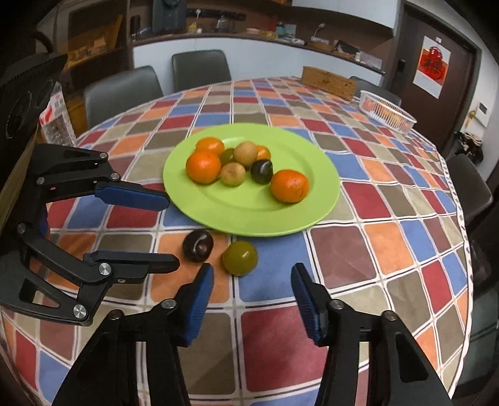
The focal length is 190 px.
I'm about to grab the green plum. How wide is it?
1.2 inches
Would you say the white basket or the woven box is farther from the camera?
the woven box
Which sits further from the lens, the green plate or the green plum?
the green plate
